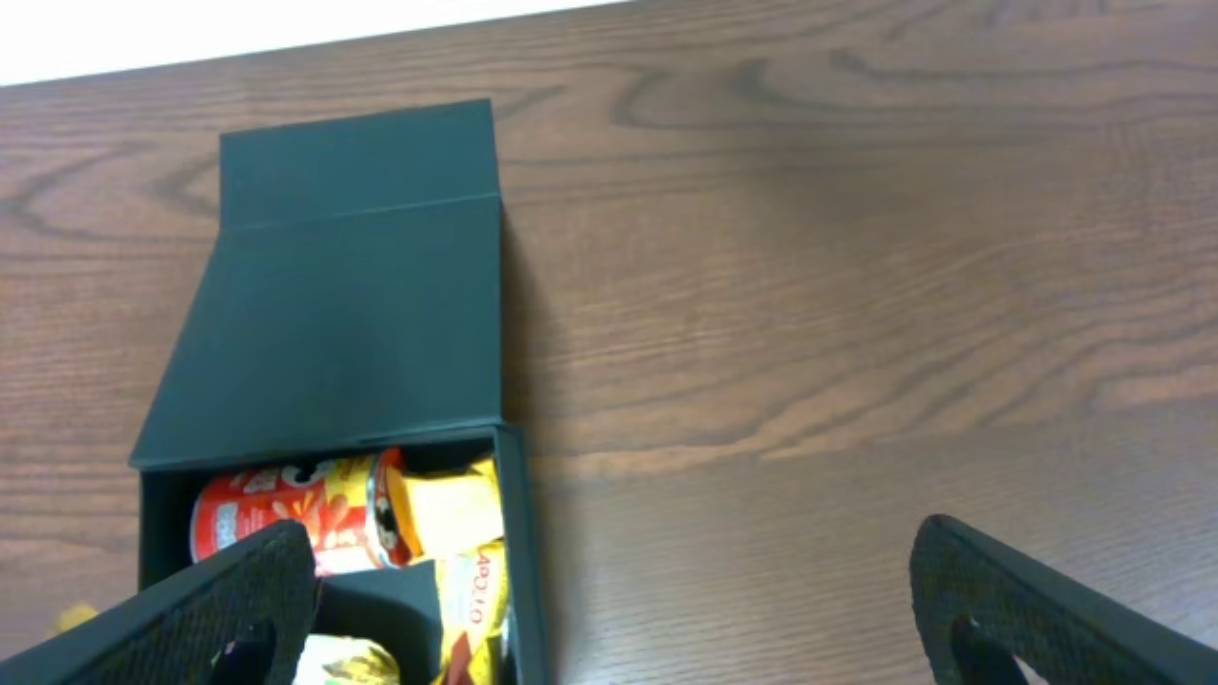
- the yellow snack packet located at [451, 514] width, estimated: 0.05 metres
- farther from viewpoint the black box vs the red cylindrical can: the black box
